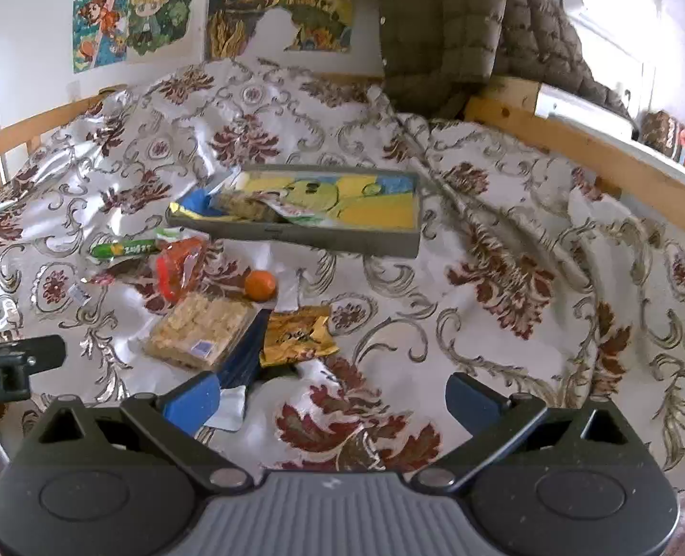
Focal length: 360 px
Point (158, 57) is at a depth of 39 inches.
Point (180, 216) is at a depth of 18 inches.
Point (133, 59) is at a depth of 38 inches.
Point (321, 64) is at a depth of 45 inches.
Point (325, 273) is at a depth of 16 inches.
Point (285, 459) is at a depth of 8 inches.
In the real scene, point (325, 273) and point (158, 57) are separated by 47 inches, point to point.
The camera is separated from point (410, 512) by 2 inches.
